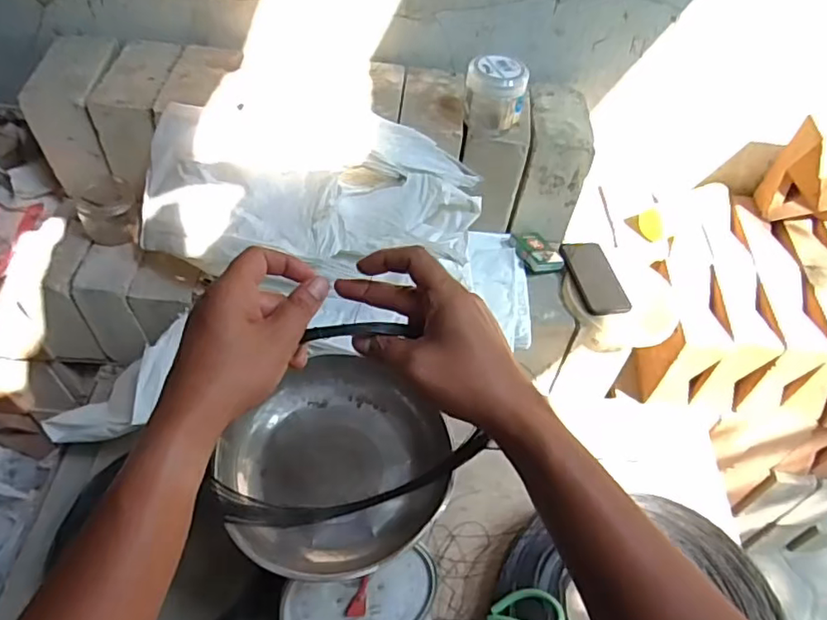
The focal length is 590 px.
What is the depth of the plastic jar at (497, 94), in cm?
92.0
